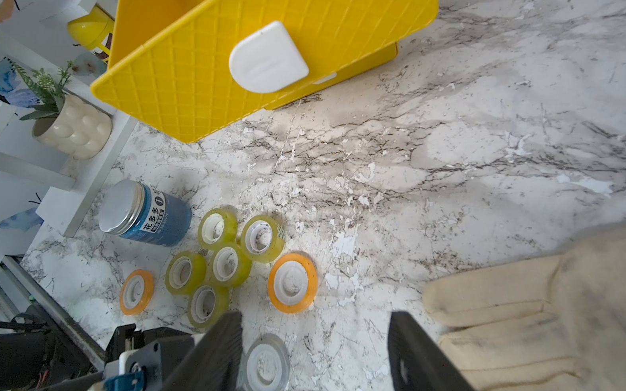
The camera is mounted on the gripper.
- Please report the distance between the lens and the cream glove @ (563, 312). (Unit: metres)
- 0.193 m from the camera.
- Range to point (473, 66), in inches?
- Approximately 11.0 in.
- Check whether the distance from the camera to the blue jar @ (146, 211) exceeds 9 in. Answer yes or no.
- Yes
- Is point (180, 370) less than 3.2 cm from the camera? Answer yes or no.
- No
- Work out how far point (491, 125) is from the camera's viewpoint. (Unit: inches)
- Depth: 10.1 in.
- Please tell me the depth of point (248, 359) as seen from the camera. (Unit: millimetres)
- Approximately 269 mm.
